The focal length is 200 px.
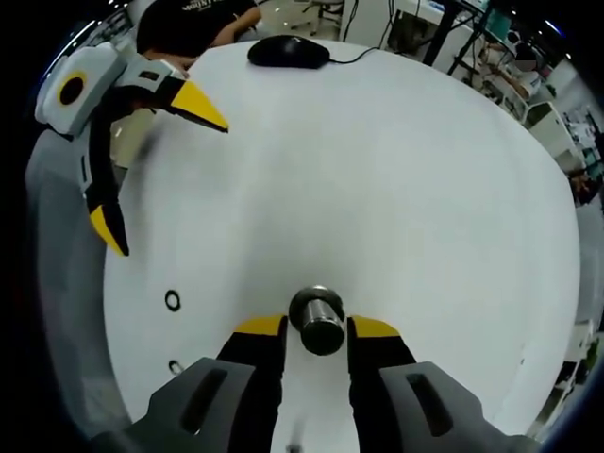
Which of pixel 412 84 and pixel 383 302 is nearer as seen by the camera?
pixel 383 302

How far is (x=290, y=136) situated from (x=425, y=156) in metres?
0.135

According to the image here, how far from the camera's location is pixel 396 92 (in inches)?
7.37

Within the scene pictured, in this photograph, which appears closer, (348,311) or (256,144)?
(348,311)

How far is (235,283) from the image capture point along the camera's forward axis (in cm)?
14.2

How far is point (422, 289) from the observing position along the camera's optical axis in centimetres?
14.2

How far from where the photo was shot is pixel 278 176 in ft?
0.523

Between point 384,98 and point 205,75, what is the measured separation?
251 mm

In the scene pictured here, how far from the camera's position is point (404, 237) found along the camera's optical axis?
15.1cm

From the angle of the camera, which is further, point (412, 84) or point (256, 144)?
point (412, 84)

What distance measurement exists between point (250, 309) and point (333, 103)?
0.685 ft

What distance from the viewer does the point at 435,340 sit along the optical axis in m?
0.132

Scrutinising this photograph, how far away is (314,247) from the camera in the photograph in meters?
0.148

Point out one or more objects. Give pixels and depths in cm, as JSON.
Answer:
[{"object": "large bolt", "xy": [318, 322], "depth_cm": 7.8}]

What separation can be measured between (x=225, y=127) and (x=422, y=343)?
8.85 inches

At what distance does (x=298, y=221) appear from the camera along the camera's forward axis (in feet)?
0.499

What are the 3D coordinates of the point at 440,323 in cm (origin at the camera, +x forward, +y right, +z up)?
(13.5, 11.6, -8.2)

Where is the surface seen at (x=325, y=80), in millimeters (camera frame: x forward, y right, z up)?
(187, 19, 177)
